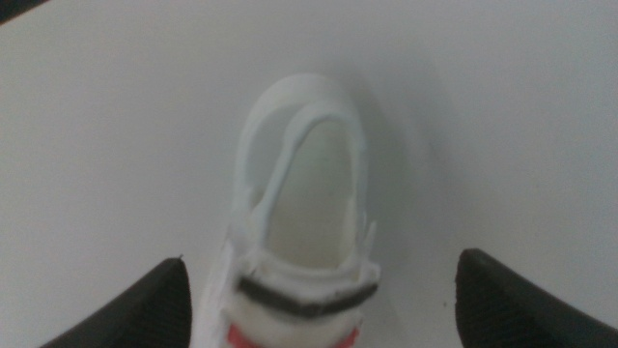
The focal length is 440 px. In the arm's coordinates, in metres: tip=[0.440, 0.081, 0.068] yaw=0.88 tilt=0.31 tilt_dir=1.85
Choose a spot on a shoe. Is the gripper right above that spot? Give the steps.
Shoe: at (301, 232)
Where the gripper would land: (298, 232)
Gap right in the image ≈ 0.001 m
Gap up in the image ≈ 0.000 m
Image right, in the arm's axes = (cos(yaw), sin(yaw)) = (cos(0.88), sin(0.88)) = (0.637, 0.771)
Image up, in the arm's axes = (-sin(yaw), cos(yaw)) = (-0.771, 0.637)
Move = gap right × image right + gap up × image up = 0.001 × (0.637, 0.771) + 0.000 × (-0.771, 0.637) = (0.001, 0.001) m
Target = tip + move = (0.440, 0.081) + (0.001, 0.001) = (0.441, 0.082) m
Distance to move = √(0.001² + 0.001²) = 0.001 m
Lined up (within 0.02 m)? 0.001 < 0.02, so yes
